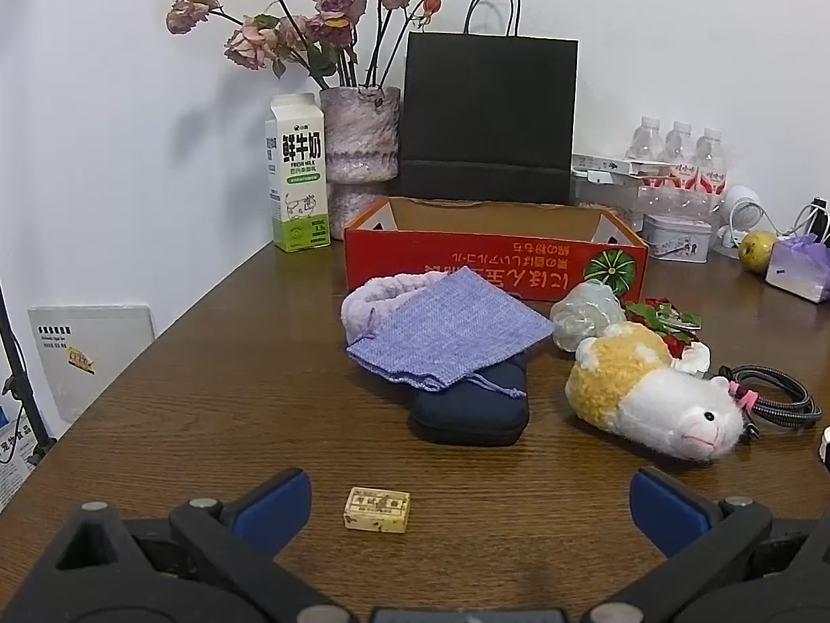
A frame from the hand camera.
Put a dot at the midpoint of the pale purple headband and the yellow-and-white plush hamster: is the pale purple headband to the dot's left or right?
left
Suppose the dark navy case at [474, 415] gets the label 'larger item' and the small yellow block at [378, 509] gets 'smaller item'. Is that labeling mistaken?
no
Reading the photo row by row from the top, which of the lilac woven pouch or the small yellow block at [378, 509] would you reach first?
the lilac woven pouch
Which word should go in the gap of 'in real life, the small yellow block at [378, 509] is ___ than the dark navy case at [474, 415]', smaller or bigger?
smaller
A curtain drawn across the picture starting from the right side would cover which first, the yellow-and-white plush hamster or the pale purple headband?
the yellow-and-white plush hamster
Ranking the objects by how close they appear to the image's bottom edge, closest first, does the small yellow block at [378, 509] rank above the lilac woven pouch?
yes
